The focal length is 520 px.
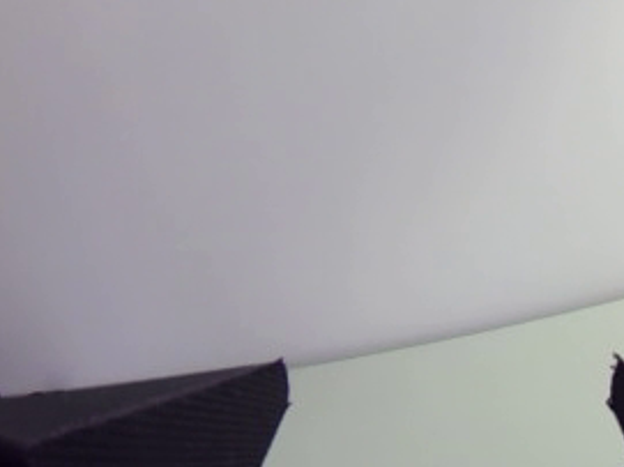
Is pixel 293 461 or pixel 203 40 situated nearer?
pixel 293 461

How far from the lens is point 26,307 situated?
0.722 metres

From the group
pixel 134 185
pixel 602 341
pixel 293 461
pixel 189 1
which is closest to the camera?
pixel 293 461

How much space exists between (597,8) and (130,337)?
823 mm

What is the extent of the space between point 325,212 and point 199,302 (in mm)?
215

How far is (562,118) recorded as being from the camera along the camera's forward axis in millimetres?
650

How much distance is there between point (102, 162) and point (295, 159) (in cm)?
27.0

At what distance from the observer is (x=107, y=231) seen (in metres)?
0.695

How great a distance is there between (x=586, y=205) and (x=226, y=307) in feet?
1.733

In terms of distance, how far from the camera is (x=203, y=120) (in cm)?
66.3

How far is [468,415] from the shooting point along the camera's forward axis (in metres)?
0.501

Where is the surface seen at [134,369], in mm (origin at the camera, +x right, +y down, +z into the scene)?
(-273, 196, 736)

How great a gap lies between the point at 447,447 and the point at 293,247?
0.335 m

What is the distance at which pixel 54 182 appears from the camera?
0.683 meters

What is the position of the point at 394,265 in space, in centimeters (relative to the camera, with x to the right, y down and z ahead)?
(11.1, 4.3, 69.6)

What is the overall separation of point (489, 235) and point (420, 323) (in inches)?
6.13

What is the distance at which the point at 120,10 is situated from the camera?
0.634 m

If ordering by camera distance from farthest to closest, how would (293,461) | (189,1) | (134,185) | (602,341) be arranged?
1. (134,185)
2. (189,1)
3. (602,341)
4. (293,461)

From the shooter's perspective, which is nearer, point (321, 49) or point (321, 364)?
point (321, 49)

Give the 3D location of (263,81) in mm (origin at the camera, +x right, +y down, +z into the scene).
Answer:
(-68, -192, 651)

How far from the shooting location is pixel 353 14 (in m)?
0.632

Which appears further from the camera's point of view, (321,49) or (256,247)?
(256,247)

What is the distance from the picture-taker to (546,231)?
2.241 ft
